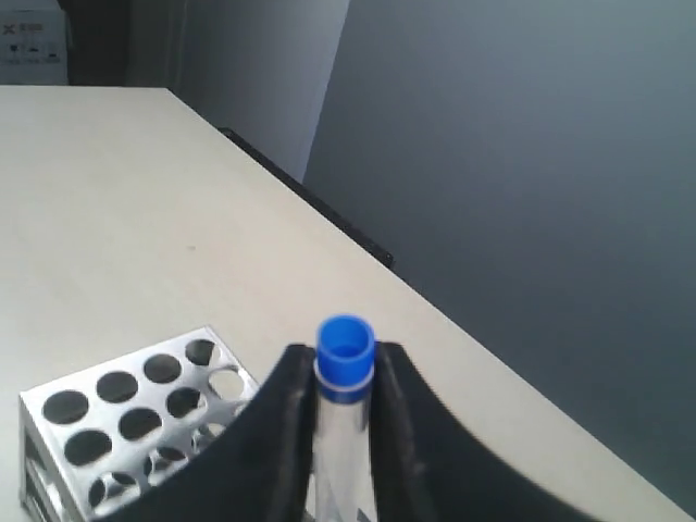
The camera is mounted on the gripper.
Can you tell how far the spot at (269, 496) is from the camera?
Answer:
approximately 63 mm
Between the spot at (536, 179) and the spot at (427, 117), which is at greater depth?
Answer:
the spot at (427, 117)
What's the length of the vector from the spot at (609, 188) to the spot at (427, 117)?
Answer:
approximately 321 mm
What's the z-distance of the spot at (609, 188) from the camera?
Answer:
approximately 716 mm
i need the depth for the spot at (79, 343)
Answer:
approximately 412 mm
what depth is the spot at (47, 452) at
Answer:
approximately 251 mm
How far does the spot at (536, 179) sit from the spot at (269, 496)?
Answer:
approximately 788 mm
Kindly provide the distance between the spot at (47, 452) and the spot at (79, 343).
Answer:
approximately 174 mm
